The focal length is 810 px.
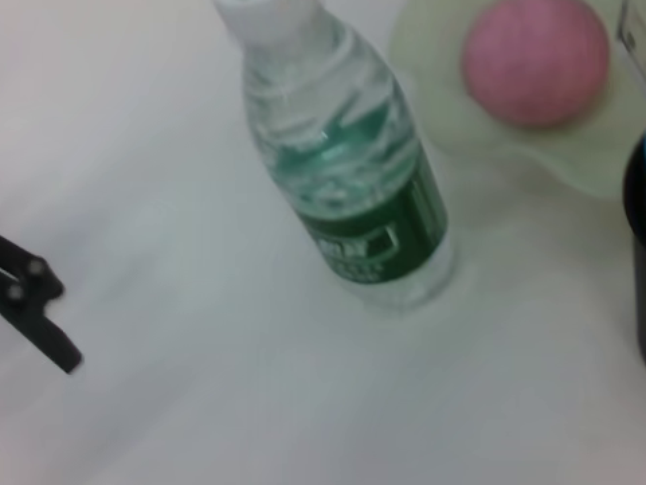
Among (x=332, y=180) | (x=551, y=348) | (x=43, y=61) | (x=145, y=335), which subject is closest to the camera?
(x=332, y=180)

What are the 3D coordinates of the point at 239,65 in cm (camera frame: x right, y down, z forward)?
(-5.2, -11.2, 51.3)

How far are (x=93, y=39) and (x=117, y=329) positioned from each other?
0.824ft

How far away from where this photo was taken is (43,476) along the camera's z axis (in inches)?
15.45

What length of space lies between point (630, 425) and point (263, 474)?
15.2 cm

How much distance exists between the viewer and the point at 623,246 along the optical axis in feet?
1.16

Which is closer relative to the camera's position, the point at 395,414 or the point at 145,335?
the point at 395,414

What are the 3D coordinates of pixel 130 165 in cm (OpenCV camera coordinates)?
(-11.6, -4.6, 49.6)

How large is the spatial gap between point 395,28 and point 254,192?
11.8 cm

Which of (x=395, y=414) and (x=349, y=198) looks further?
(x=395, y=414)

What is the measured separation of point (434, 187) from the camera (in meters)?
0.34

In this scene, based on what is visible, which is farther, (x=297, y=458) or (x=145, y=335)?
(x=145, y=335)

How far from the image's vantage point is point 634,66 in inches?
8.87

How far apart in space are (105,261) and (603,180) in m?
0.27

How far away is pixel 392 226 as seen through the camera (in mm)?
317

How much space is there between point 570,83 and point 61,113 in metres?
0.34

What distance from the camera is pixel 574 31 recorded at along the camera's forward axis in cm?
36.0

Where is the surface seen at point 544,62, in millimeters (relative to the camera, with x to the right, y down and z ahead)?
(98, -79, 359)

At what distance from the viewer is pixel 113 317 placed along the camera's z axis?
43.3 centimetres

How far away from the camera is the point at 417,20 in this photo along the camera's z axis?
0.40m

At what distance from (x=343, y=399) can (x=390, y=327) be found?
0.04 m

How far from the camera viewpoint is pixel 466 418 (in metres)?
0.33

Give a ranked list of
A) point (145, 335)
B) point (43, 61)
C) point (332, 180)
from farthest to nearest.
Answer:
1. point (43, 61)
2. point (145, 335)
3. point (332, 180)
